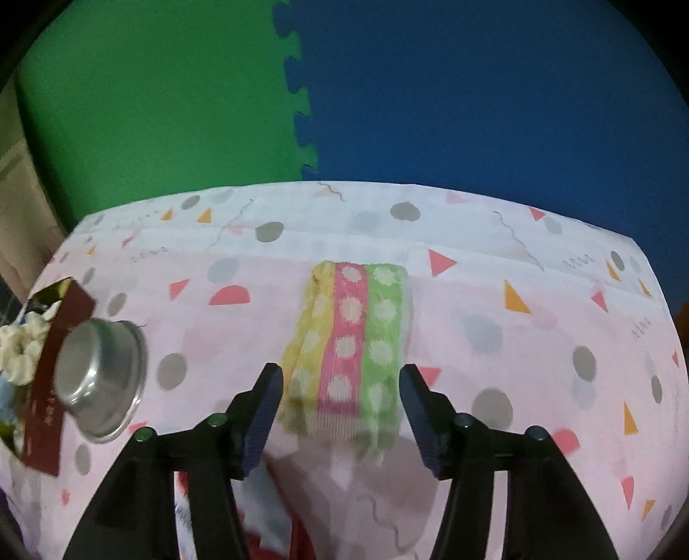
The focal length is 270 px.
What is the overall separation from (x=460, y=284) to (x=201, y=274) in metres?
0.234

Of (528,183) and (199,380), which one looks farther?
(528,183)

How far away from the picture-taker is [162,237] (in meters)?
0.280

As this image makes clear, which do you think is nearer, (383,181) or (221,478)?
(221,478)

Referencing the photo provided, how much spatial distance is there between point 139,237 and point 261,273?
0.239m

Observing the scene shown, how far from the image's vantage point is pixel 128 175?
13.18 inches

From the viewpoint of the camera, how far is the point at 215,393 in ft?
0.524

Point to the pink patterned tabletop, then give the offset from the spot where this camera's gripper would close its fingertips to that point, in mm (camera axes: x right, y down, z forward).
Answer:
[538, 345], offset (151, 1, 30)

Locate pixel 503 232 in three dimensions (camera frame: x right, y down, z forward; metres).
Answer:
(0.169, -0.066, 0.232)

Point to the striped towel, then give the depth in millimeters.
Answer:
(351, 345), 149 millimeters

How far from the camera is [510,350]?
0.161m

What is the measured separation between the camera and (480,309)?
0.183 metres

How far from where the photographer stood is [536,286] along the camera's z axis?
191 millimetres

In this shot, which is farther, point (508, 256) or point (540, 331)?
point (508, 256)

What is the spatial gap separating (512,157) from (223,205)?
14.14 inches

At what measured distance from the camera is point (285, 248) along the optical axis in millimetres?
240

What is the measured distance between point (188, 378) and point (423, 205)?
27.1 centimetres

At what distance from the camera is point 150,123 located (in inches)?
10.21

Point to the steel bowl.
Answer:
[101,381]

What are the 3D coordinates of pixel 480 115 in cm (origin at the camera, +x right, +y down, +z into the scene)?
(15.1, -19.5, 20.5)
